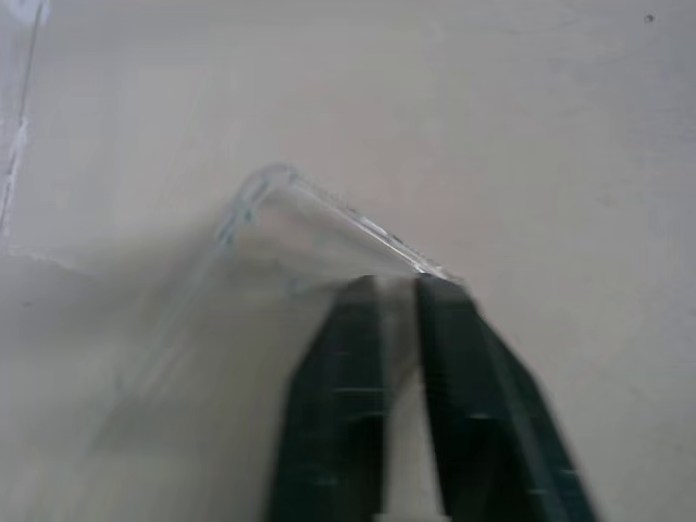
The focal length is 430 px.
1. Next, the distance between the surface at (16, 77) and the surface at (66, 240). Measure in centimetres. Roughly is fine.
5 centimetres
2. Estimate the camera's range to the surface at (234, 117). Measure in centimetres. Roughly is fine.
10 centimetres
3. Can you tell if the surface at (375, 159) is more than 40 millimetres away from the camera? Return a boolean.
true
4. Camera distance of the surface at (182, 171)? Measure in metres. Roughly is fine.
0.10 metres
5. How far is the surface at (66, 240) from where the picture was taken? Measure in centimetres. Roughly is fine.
10 centimetres
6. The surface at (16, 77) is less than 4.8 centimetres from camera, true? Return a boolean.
false
